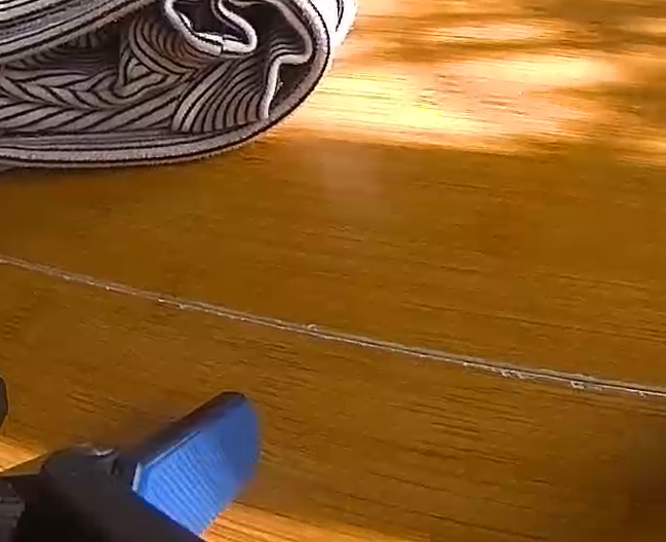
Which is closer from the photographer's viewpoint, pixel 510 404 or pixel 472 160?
pixel 510 404

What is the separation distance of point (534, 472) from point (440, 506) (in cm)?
2.0

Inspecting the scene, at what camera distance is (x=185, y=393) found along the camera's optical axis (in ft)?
0.578

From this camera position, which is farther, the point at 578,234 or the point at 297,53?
the point at 297,53

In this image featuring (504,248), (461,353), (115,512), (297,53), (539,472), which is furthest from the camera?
(297,53)

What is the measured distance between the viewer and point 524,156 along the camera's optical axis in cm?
21.8

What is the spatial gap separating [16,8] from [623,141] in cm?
19.8

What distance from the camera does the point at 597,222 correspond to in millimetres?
194

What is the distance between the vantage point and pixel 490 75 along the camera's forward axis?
25.2 centimetres

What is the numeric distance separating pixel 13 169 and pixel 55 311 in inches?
3.17

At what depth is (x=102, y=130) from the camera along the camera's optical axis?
0.244 metres

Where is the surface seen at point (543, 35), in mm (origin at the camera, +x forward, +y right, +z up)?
(268, 76, 88)

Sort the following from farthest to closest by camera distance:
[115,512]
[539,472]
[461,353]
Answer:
[461,353]
[539,472]
[115,512]

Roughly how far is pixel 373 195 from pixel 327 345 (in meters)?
0.054

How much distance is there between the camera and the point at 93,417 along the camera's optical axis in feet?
0.574

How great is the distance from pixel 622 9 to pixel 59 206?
0.223m

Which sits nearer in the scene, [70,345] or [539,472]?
[539,472]

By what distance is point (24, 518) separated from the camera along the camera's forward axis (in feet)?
0.281

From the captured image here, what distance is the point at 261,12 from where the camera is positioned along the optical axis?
0.214 metres

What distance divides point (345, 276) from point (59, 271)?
86 millimetres

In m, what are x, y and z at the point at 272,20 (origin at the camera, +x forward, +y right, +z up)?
(0.214, -0.019, 0.072)

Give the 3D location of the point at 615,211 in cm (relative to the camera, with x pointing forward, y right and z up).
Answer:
(19.6, 7.6, 1.6)

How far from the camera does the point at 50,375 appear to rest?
0.186m
